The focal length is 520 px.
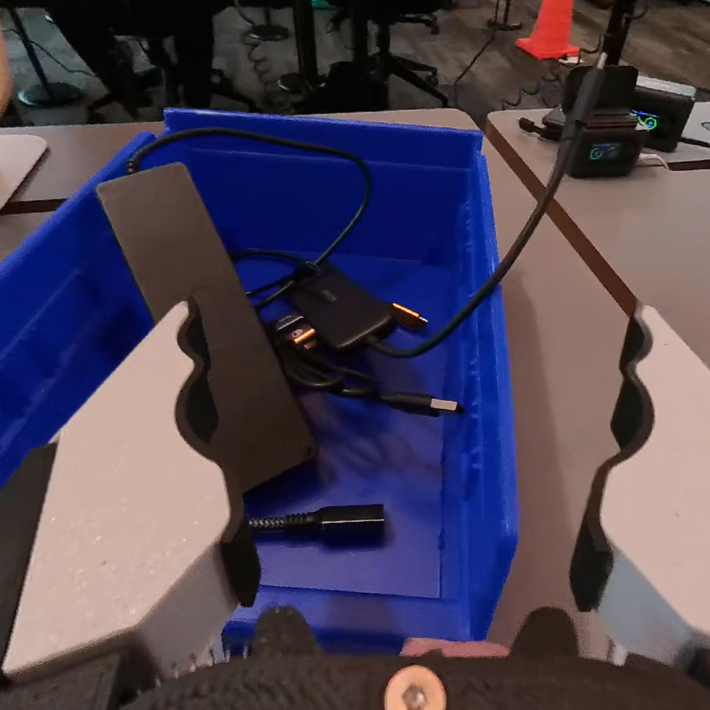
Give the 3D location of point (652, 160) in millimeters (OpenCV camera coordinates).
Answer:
(324, -211, 520)

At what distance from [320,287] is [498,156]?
1.044 feet

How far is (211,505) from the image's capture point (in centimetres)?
7.7

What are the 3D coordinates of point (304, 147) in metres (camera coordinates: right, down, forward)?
(-0.027, -0.124, 0.310)

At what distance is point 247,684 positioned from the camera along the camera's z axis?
0.053 meters

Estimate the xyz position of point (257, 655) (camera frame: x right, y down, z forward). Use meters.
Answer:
(-0.010, 0.032, 0.058)

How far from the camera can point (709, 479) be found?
7.2 cm

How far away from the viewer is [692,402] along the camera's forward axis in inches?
3.37

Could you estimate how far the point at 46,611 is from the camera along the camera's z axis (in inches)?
2.61

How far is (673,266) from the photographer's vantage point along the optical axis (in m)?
0.400

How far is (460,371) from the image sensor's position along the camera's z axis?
0.255m

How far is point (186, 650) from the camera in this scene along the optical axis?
0.071 m

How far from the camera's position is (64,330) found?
0.270m
